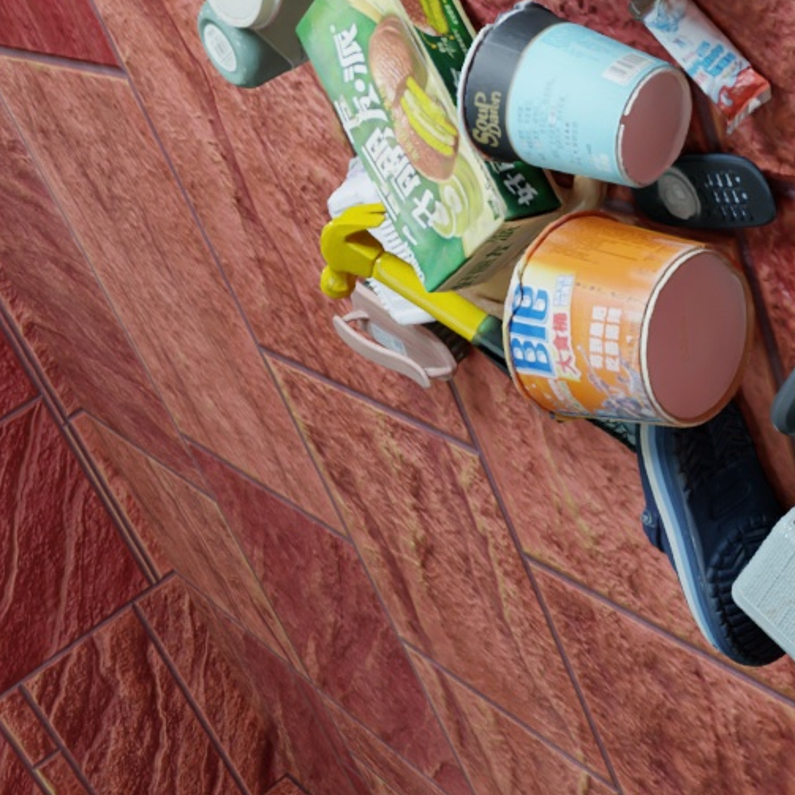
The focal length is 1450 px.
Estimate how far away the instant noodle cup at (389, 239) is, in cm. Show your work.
Opposite edges: (348, 167), (432, 321)
Real size ≈ 15.7 cm
Apparent size = √((432 − 348)² + (321 − 167)²) = 175 px
Depth = focal length × real size / apparent size = 1450 × 15.7 / 175 = 130.1 cm
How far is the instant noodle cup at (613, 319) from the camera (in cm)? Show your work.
Opposite edges: (503, 319), (752, 319)
Real size ≈ 16.8 cm
Apparent size = 752 − 503 = 249 px
Depth = focal length × real size / apparent size = 1450 × 16.8 / 249 = 97.8 cm
